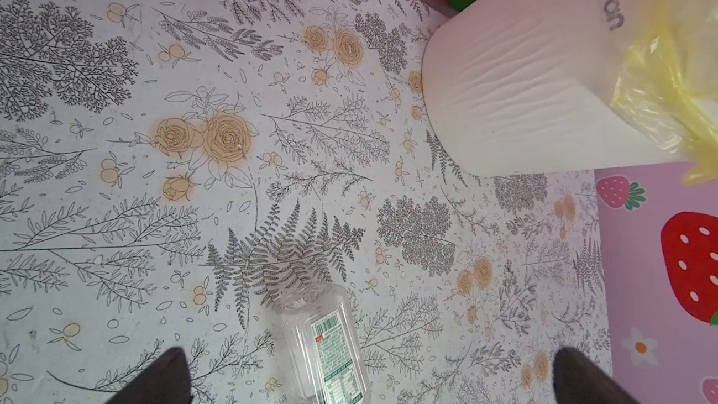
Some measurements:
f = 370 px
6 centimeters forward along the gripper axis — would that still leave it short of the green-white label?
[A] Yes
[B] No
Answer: [A]
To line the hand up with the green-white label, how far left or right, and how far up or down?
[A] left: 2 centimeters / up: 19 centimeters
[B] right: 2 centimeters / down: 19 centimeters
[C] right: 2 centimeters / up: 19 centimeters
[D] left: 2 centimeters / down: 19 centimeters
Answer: [D]
